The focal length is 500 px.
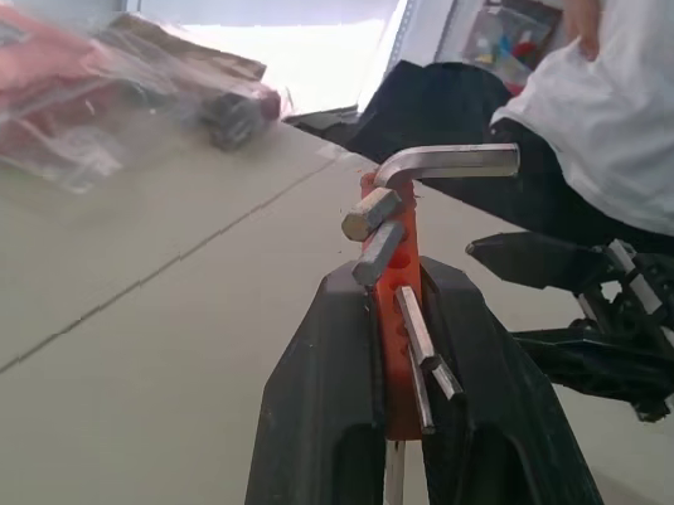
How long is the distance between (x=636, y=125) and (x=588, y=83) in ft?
0.312

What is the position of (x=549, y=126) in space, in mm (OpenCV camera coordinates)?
(334, -198, 769)

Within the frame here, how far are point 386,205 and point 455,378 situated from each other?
0.089ft

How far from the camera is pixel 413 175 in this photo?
0.268 ft

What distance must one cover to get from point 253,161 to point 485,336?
0.497m

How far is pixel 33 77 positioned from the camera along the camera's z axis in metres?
0.389

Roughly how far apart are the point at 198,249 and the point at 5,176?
15.8 cm

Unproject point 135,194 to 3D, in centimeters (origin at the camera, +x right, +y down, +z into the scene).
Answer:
(-16.5, -4.8, 41.0)

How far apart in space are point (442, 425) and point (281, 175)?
0.490 meters

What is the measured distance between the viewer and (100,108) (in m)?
0.428

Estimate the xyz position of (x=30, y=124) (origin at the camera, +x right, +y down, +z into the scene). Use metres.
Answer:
(-0.224, -0.094, 0.362)

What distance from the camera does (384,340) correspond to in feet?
0.246

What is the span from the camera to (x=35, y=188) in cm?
37.5

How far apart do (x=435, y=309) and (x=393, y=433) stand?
1.9 centimetres

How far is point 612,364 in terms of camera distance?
0.650 feet

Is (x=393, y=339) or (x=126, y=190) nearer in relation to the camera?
(x=393, y=339)

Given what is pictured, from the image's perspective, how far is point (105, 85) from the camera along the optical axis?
440 millimetres

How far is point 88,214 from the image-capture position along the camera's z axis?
0.368m

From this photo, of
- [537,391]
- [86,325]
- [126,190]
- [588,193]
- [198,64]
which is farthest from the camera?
[588,193]

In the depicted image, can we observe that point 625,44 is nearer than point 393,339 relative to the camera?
No

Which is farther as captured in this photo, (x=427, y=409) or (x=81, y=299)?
(x=81, y=299)

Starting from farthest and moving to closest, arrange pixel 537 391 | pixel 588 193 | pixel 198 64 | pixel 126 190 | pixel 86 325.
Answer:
pixel 588 193 → pixel 198 64 → pixel 126 190 → pixel 86 325 → pixel 537 391

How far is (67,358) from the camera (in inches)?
10.08
